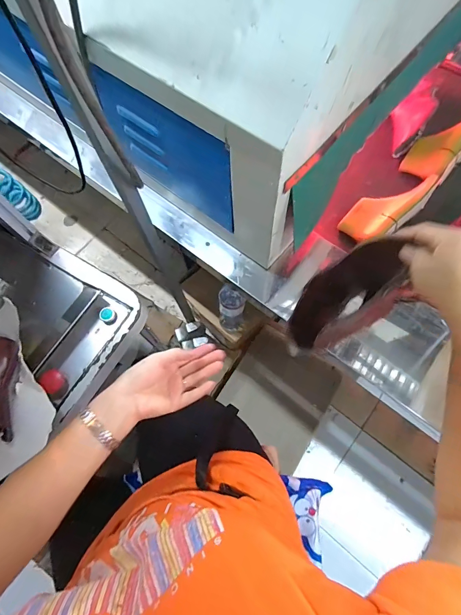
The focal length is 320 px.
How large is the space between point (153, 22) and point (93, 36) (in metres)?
0.128

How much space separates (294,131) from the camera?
1.417ft

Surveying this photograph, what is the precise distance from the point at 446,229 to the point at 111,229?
1.646 m

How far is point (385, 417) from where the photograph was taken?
132.1 centimetres

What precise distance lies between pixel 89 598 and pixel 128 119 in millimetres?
767

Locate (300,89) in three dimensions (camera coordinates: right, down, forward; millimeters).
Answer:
(88, -276, 410)

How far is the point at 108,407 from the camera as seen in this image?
383mm

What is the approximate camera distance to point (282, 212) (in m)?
0.587

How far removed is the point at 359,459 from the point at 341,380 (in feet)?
1.042

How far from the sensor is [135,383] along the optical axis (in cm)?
39.8

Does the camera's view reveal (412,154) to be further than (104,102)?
Yes

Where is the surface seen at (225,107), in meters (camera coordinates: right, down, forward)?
(-0.008, -0.288, 0.466)

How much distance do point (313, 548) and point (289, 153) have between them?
64.5cm

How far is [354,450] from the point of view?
1321 millimetres

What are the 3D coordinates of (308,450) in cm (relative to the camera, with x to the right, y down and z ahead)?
(31.5, 57.6, 130.0)

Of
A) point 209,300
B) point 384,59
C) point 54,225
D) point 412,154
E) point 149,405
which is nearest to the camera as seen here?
point 149,405

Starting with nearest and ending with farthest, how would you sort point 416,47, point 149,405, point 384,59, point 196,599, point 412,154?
point 196,599, point 149,405, point 384,59, point 416,47, point 412,154

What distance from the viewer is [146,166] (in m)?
0.771

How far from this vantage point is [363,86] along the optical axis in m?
0.522

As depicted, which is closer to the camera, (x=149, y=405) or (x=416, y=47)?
(x=149, y=405)

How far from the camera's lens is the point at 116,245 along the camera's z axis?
1.738 metres

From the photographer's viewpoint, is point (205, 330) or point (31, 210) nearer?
point (31, 210)

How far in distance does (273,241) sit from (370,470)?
110.7 cm
